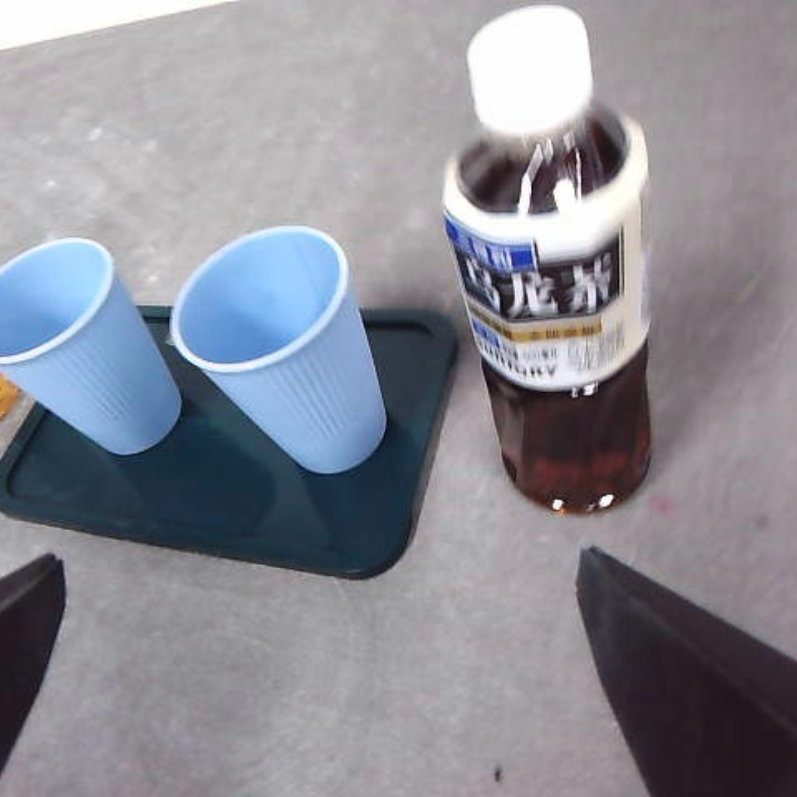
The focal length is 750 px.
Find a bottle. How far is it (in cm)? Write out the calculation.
Location: (545, 191)
Endpoints: (458, 261), (645, 258)
Size in pixels = sqrt((645 - 458)^2 + (261 - 258)^2) = 187 px
Real size: about 5.5 cm
Distance = focal length * real size / size in pixels = 750 * 5.5 / 187 = 22.1 cm
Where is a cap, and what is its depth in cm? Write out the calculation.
Location: (530, 57)
Endpoints: (470, 78), (590, 61)
Size in pixels = sqrt((590 - 470)^2 + (78 - 61)^2) = 121 px
Real size: about 3.0 cm
Distance = focal length * real size / size in pixels = 750 * 3.0 / 121 = 18.6 cm
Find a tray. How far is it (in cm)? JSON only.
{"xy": [216, 490], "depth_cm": 40.4}
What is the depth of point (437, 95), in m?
0.552
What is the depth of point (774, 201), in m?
0.397
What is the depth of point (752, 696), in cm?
7.9
